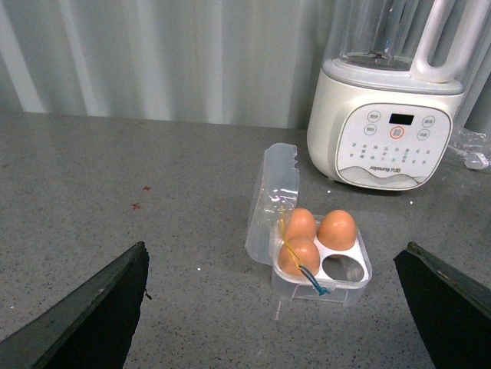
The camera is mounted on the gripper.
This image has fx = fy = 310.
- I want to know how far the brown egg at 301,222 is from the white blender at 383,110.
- about 200 millimeters
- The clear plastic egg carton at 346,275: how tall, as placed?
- about 144 millimeters
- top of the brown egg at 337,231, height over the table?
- about 62 millimeters
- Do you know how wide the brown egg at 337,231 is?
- about 38 millimeters
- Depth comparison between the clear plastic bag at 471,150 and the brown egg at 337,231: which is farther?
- the clear plastic bag
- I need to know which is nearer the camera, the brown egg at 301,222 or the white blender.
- the brown egg
